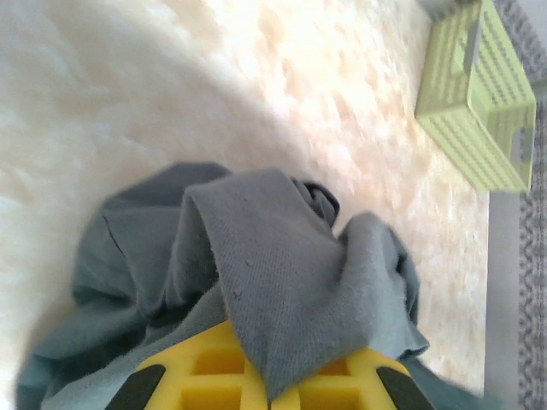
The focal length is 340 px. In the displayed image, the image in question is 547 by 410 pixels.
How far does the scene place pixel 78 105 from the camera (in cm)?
22.6

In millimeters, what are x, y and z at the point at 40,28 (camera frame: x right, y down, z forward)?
(-146, -116, 214)

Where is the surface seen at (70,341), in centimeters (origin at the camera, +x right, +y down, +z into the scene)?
(-11.8, 8.0, 19.9)

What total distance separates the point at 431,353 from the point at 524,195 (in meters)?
0.440

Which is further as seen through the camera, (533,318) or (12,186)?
(533,318)

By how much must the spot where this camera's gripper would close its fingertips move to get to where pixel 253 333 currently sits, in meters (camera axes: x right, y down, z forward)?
(-0.004, -0.008, -0.023)

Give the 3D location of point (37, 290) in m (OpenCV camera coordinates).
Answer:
(-0.144, 0.052, 0.208)

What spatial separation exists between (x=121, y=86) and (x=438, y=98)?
17.32 inches

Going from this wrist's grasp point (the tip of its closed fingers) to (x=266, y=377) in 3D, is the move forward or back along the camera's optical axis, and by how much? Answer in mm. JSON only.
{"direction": "back", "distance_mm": 34}

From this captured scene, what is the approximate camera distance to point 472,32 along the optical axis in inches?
18.93

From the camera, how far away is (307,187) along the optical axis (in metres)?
0.336

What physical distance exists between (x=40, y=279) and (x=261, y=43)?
276 millimetres

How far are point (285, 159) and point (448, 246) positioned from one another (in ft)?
1.275

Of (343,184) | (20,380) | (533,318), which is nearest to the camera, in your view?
(20,380)

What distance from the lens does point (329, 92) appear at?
0.391 meters

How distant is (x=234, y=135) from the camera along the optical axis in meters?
0.306

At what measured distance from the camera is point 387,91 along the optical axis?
47.0cm

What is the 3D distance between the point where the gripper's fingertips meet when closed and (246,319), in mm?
24

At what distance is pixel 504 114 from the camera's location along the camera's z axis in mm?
685

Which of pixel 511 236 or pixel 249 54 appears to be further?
pixel 511 236

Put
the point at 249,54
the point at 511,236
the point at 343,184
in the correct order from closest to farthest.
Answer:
the point at 249,54, the point at 343,184, the point at 511,236

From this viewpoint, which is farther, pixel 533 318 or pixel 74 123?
pixel 533 318

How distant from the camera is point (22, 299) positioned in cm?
20.3

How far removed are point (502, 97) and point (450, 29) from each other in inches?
9.50

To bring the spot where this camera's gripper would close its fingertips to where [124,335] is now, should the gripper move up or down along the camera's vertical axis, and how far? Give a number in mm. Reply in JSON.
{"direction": "down", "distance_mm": 42}

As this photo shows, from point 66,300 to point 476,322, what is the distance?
2.287 ft

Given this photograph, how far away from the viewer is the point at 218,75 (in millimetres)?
297
